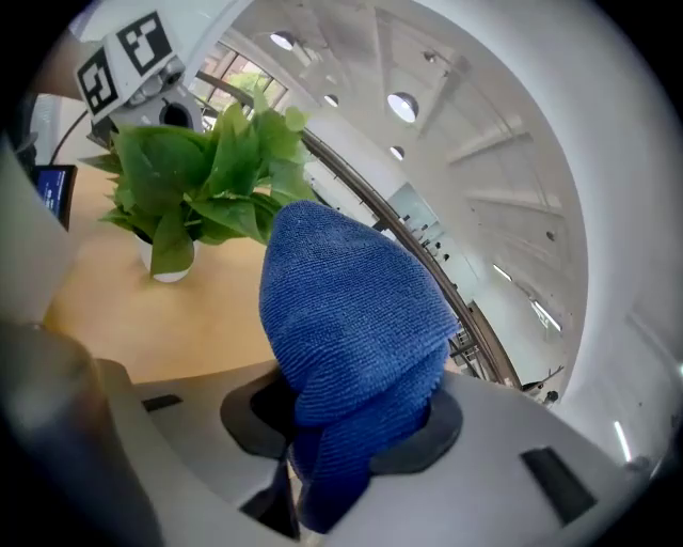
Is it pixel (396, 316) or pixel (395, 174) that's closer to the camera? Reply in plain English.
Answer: Comparing pixel (396, 316) with pixel (395, 174), the nearer to the camera is pixel (396, 316).
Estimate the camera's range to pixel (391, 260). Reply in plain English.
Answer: In this image, the depth of pixel (391, 260) is roughly 2.9 inches.
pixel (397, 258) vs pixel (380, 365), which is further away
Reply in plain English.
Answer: Out of pixel (397, 258) and pixel (380, 365), the one further from the camera is pixel (397, 258).
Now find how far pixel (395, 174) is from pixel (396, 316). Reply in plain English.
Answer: The distance separating pixel (396, 316) and pixel (395, 174) is roughly 217.1 inches.
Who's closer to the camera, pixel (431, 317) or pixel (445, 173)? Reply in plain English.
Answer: For pixel (431, 317) versus pixel (445, 173), closer to the camera is pixel (431, 317).
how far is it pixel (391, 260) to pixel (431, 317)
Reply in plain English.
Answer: Measured in 3D, the distance from pixel (391, 260) to pixel (431, 317) is 1.3 inches.
